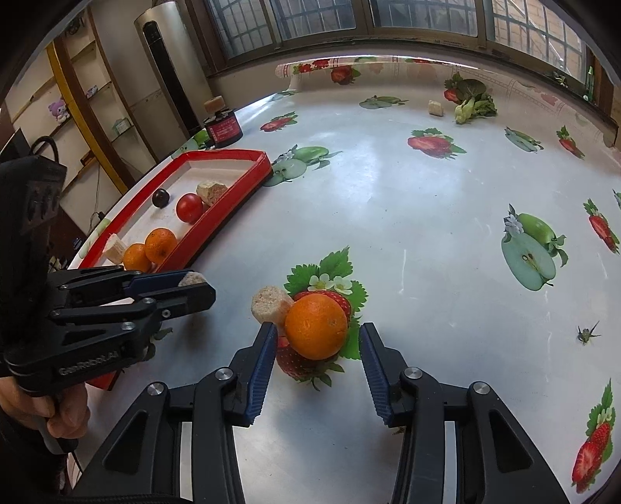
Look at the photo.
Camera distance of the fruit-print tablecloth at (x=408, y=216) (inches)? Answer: 7.1in
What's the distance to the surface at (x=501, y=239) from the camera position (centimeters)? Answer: 15.1cm
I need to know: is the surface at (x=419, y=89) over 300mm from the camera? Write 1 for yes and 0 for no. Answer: 1
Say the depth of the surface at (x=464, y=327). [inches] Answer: 4.9in
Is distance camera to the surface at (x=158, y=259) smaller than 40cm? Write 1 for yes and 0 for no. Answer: 1
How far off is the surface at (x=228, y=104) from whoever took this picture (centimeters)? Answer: 158.9cm
